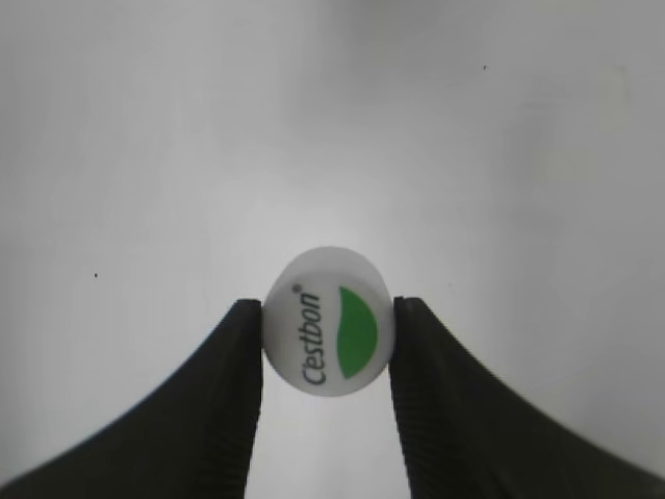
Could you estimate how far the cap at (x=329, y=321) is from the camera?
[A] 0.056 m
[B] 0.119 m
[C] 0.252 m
B
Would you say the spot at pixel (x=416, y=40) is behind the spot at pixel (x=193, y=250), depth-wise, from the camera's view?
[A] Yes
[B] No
B
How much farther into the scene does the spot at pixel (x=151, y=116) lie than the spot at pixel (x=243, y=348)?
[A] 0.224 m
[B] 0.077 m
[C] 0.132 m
C
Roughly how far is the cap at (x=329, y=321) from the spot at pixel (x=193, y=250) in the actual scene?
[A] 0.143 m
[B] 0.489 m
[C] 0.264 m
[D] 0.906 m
A
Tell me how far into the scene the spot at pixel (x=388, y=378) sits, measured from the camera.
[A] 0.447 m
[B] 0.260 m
B
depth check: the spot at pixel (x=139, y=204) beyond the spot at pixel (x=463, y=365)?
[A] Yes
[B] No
A
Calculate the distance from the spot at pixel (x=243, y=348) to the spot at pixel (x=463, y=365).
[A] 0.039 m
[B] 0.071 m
A
